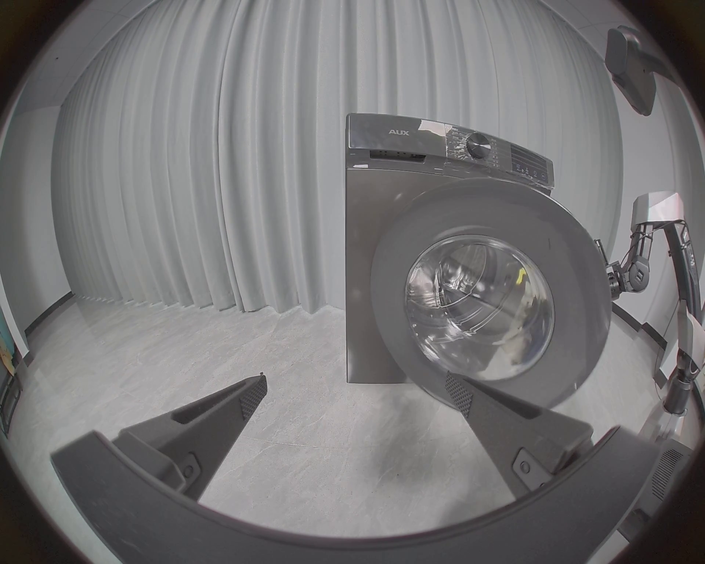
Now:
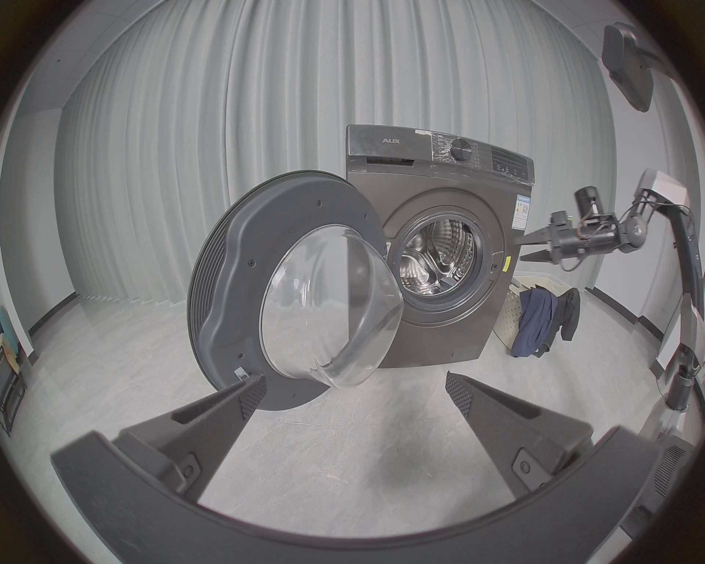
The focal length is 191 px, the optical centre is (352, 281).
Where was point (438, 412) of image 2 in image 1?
[442, 433]
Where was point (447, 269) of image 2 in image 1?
[454, 276]
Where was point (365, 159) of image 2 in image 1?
[367, 153]
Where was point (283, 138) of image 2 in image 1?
[279, 134]
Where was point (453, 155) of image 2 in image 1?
[469, 151]
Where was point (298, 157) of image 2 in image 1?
[294, 155]
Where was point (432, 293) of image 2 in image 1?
[437, 304]
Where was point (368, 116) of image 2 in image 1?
[371, 110]
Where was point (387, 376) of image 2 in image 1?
[387, 393]
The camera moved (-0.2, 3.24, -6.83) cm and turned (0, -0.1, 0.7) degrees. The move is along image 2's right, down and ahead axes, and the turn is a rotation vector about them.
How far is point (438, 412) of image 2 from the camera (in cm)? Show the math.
In image 1: (442, 433)
Lens distortion: too large to triangulate
Depth ≈ 56.0 cm
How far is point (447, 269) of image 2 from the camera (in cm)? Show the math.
In image 1: (454, 276)
Lens distortion: too large to triangulate
Depth ≈ 61.8 cm
